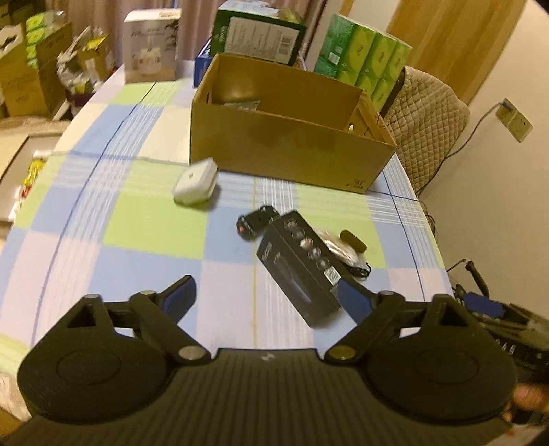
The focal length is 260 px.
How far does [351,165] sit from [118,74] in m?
0.64

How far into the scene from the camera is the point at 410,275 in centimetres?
39.2

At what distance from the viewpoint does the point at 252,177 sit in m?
0.43

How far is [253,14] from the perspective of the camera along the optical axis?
16.30 inches

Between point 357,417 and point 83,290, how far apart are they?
1.098 ft

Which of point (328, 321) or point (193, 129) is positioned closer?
point (328, 321)

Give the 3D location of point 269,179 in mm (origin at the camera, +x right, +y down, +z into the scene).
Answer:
(2, -67, 442)

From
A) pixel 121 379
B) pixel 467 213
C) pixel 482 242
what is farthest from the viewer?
pixel 467 213

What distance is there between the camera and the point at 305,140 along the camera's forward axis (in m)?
0.37

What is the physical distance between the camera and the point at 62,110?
84.6cm

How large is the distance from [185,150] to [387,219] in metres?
0.40

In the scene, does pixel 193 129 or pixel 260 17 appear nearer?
pixel 193 129

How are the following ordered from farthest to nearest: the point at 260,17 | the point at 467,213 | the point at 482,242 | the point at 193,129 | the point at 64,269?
the point at 467,213 → the point at 482,242 → the point at 260,17 → the point at 193,129 → the point at 64,269

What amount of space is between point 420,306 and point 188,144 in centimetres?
44.9

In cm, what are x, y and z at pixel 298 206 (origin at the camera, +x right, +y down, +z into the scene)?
(4.9, -1.9, 42.2)

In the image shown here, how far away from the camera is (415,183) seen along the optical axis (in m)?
0.99

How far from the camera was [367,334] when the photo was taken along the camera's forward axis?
0.07m

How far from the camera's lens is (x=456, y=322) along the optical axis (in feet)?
0.22

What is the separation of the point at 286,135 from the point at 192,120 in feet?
0.45

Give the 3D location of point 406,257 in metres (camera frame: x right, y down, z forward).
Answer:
(0.252, 0.071, 0.415)

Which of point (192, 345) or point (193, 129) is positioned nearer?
point (192, 345)

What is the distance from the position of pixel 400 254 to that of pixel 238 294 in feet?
0.97

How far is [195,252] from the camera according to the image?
1.083ft
